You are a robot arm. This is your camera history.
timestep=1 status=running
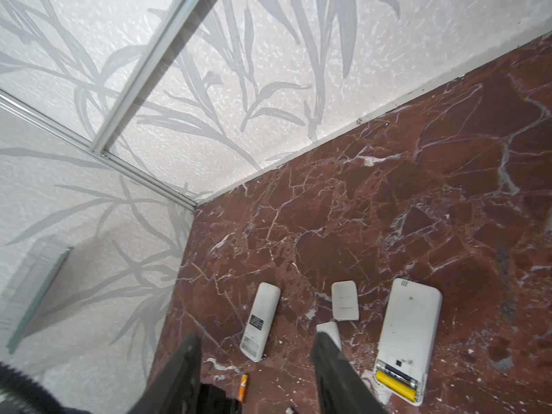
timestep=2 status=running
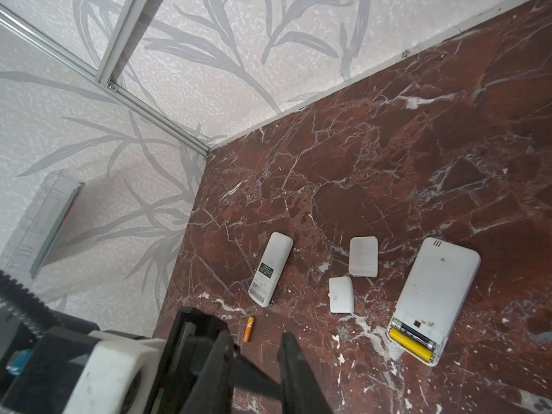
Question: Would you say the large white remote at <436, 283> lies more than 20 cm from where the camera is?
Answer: Yes

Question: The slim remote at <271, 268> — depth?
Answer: 45.4 cm

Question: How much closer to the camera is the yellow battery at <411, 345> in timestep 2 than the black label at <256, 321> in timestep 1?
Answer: 18.0 cm

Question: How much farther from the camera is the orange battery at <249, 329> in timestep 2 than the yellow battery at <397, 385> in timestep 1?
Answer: 15.2 cm

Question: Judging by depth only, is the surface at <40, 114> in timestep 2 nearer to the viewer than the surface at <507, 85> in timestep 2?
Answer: No

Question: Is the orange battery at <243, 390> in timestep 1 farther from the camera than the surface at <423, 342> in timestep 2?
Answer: Yes

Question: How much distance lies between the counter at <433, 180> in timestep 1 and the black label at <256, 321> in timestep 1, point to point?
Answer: 39.0 cm

